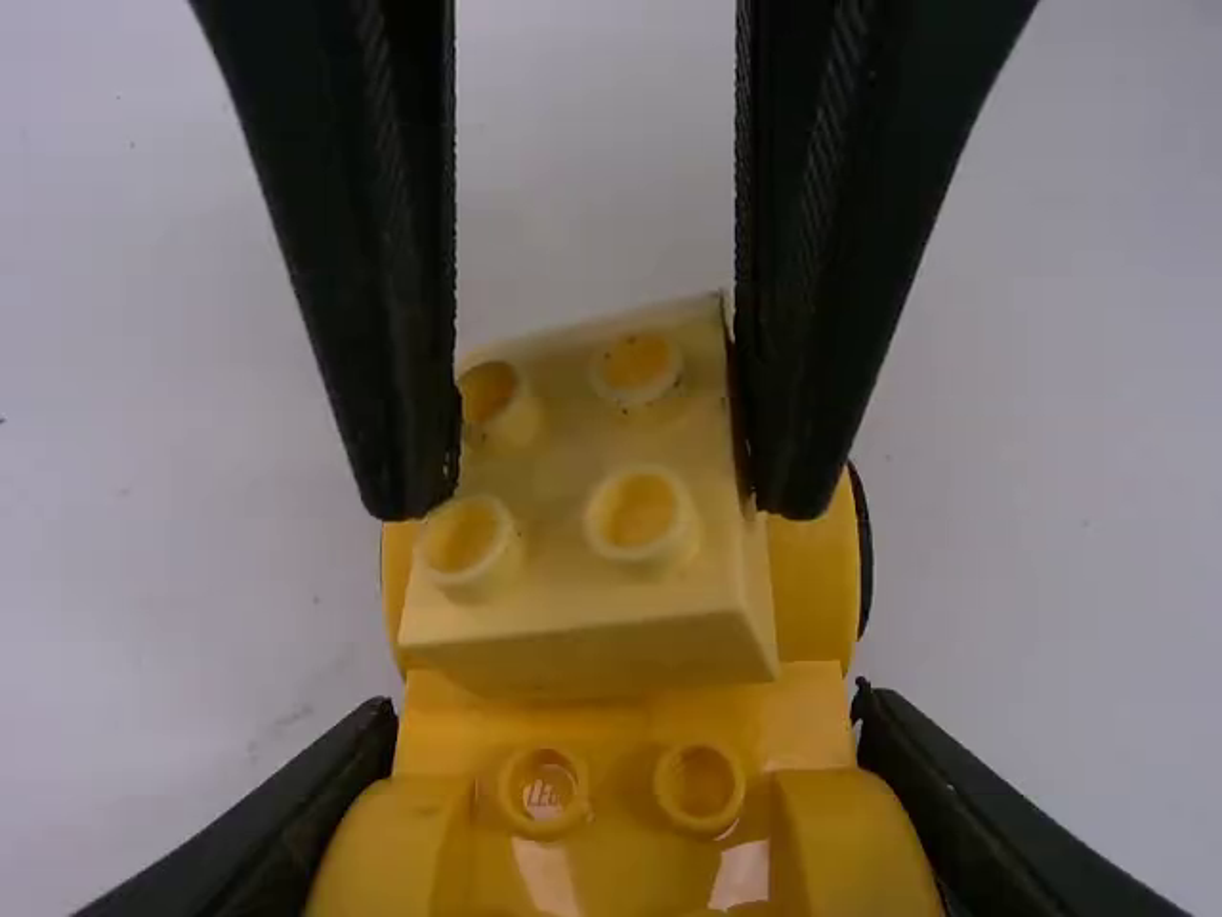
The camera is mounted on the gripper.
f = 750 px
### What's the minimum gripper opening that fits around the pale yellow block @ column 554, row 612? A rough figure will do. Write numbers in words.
thirty-one millimetres

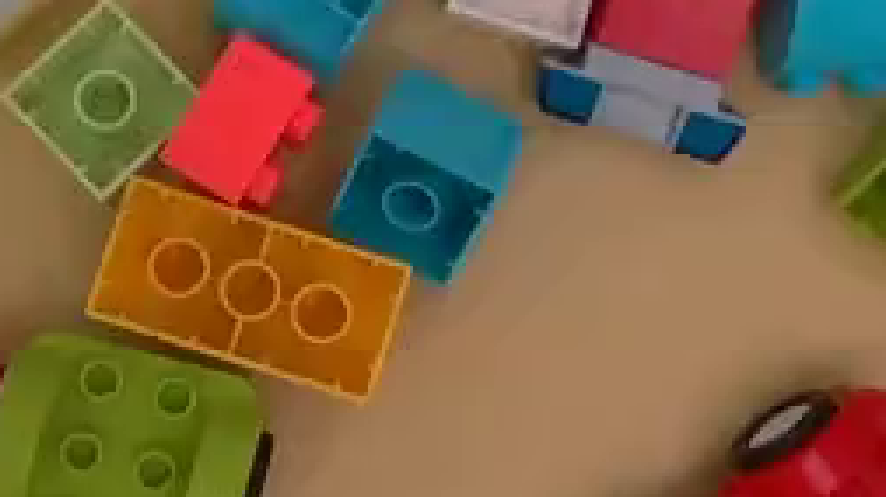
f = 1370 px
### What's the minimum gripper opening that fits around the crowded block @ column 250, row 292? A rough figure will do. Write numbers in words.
thirty-three millimetres

